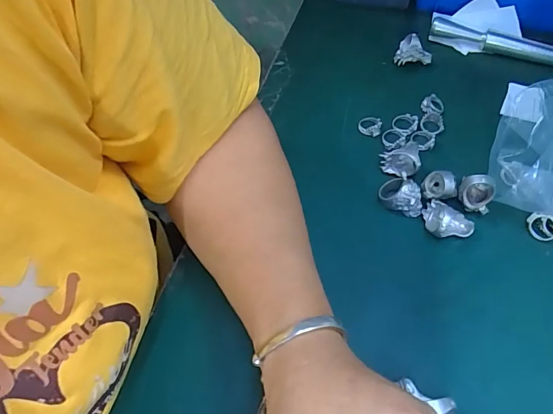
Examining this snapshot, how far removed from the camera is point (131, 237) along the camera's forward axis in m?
0.219

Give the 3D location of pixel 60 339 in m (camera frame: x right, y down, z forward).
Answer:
(-0.093, 0.058, 0.201)

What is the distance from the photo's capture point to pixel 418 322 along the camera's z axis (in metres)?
0.274

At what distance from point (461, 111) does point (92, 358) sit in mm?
349

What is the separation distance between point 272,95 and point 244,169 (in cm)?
16.8

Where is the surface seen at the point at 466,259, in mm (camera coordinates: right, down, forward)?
(146, 40, 293)

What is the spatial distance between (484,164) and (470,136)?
1.50 inches

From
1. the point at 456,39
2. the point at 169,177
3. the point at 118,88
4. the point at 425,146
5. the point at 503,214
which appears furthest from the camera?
the point at 456,39

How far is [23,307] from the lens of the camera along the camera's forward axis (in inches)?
6.90

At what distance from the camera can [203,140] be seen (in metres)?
0.251

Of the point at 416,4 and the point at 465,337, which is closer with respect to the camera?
the point at 465,337

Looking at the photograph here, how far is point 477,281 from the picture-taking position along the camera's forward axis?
285mm

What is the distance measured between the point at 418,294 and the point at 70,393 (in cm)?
20.9

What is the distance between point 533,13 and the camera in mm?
400

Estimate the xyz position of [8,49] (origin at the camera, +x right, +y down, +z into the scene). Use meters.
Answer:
(-0.085, -0.052, 0.144)

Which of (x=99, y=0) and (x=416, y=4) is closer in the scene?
(x=99, y=0)

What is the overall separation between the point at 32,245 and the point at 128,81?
2.92 inches

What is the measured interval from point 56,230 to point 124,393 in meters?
0.143

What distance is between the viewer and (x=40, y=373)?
202 mm

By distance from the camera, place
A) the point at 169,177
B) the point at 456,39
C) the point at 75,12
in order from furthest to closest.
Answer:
the point at 456,39
the point at 169,177
the point at 75,12

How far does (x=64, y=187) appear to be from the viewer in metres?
0.172

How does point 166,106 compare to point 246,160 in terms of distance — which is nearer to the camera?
point 166,106

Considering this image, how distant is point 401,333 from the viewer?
0.273m
